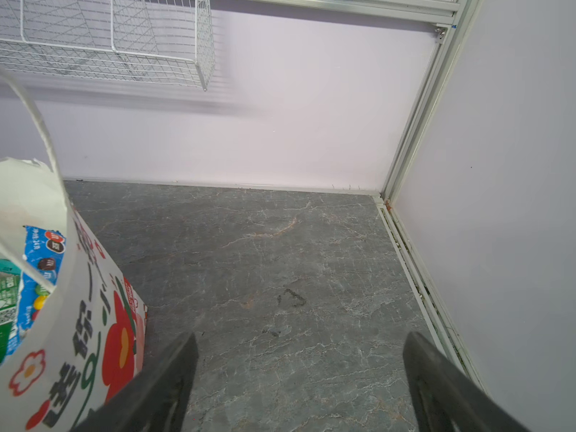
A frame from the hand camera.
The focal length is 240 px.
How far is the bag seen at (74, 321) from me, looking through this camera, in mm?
Roughly 159 millimetres.

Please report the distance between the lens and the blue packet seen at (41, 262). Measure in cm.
The blue packet seen at (41, 262) sits about 19.9 centimetres away.

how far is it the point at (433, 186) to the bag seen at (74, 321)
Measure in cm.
They're about 59.4 centimetres apart.

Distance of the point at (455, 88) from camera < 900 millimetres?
Yes.

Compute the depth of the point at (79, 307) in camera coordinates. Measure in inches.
Depth: 6.5 inches.

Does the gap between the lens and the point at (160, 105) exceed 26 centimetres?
Yes.

